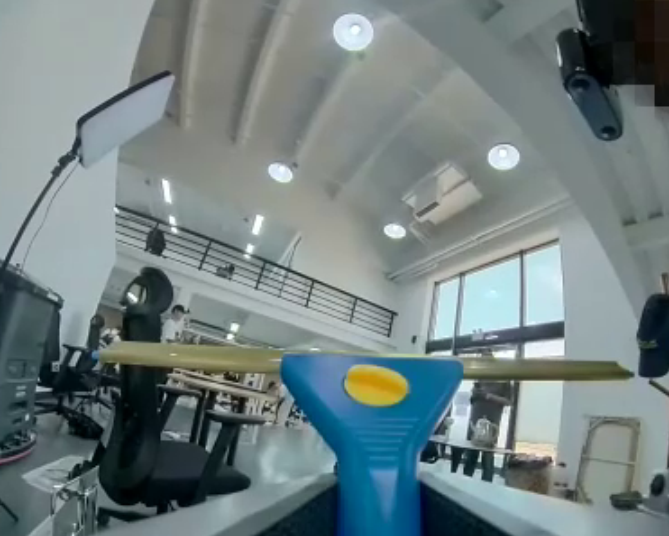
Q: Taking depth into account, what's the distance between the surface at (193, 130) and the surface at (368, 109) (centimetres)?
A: 449.0
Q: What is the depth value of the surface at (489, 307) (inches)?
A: 207.5
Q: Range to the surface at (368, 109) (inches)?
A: 210.0
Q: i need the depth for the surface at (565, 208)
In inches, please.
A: 163.9
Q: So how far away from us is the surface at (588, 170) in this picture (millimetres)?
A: 1351
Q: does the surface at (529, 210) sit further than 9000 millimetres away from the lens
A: No.
